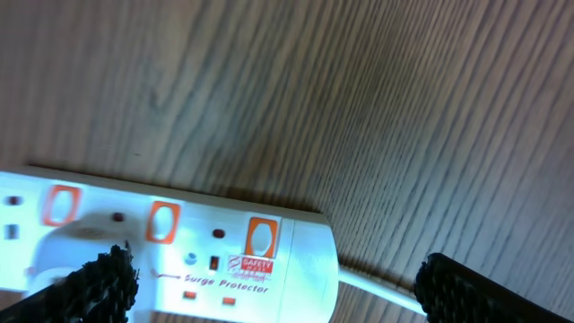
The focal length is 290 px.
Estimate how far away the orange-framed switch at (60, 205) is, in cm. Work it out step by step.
Actual size ~ 1.7 cm
Endpoints: (45, 203), (77, 209)
Size in pixels = sqrt((77 - 45)**2 + (209 - 203)**2) = 33 px
Distance = focal length * actual size / size in pixels = 290 * 1.7 / 33 = 14.9 cm
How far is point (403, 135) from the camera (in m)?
0.176
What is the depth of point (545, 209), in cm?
18.6
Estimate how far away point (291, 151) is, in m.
0.176
